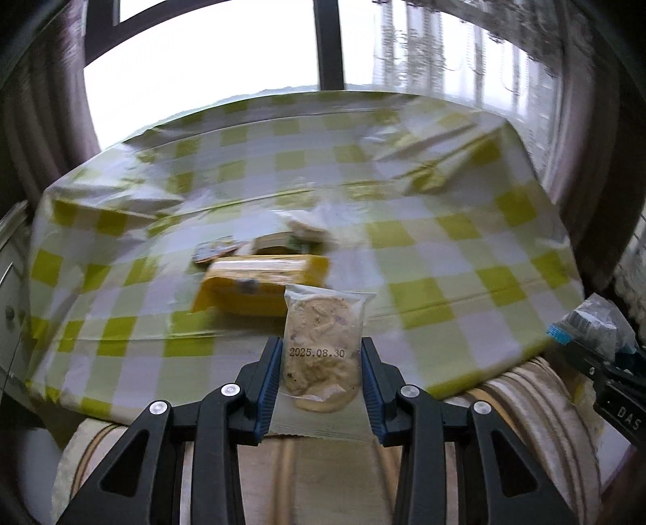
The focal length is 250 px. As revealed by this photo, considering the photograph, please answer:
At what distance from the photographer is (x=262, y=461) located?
0.132 metres

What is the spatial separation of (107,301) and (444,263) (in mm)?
436

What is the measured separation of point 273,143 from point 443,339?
0.450 meters

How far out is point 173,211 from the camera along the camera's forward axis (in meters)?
0.383

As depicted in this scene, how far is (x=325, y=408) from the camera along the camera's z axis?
9.8 centimetres

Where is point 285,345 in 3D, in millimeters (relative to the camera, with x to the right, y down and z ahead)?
(-16, 31, 114)

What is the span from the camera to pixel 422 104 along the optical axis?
440 mm

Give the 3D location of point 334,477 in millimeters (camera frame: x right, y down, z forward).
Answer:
(9, 121, 117)

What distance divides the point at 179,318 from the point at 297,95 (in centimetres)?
54.5

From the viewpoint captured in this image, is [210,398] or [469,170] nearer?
[210,398]

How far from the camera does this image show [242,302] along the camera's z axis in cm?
20.7

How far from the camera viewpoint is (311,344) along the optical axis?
113 millimetres

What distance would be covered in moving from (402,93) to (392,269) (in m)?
0.529

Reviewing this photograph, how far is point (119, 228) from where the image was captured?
325 millimetres

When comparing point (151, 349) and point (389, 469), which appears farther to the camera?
point (151, 349)

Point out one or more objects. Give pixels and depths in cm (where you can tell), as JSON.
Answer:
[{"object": "yellow snack pack", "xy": [259, 283], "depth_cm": 20.0}, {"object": "white packet", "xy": [303, 224], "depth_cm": 27.6}, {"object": "green packet", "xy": [279, 242], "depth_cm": 27.3}, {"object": "clear cookie packet", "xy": [323, 343]}, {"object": "checked tablecloth", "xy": [424, 226], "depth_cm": 30.8}, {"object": "cabinet", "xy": [8, 283]}]

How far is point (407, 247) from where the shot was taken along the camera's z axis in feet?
0.921

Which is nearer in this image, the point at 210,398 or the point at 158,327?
the point at 210,398
